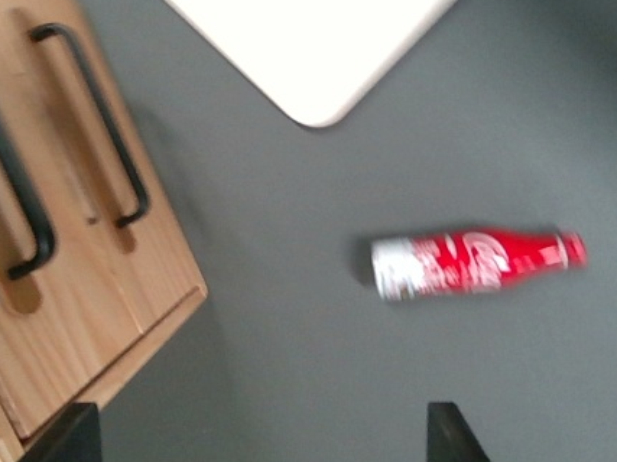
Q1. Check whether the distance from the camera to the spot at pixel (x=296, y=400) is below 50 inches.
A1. yep

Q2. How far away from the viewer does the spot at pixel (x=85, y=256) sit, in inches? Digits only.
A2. 15.2

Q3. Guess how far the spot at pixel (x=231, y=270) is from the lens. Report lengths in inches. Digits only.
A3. 22.4

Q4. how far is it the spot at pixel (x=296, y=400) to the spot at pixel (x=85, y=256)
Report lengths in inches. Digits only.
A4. 11.6

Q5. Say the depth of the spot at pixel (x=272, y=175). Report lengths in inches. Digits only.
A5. 21.6

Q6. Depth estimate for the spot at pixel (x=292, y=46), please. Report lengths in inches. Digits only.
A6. 20.7

